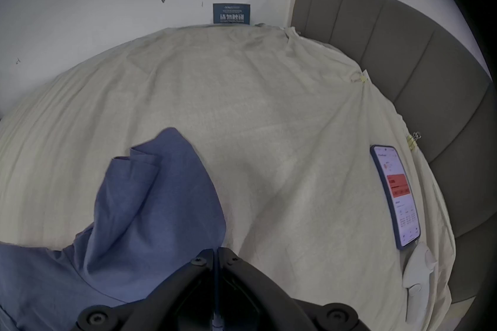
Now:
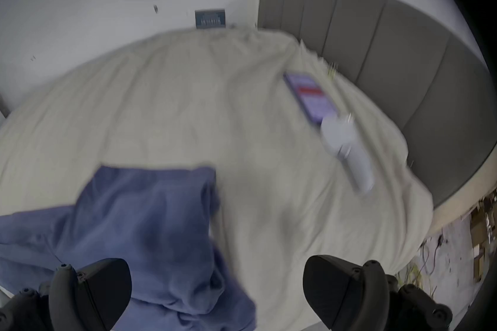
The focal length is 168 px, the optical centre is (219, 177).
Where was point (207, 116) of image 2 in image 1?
[285, 277]
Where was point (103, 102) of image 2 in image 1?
[77, 178]
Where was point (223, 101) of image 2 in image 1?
[309, 235]
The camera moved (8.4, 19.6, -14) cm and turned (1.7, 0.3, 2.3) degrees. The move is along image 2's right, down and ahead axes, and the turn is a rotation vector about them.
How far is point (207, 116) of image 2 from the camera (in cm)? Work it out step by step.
Match in image 1: (285, 277)
Lens distortion: too large to triangulate
Depth ≈ 26.7 cm
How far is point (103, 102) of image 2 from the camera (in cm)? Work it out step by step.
Match in image 1: (77, 178)
Lens distortion: too large to triangulate
Depth ≈ 31.5 cm
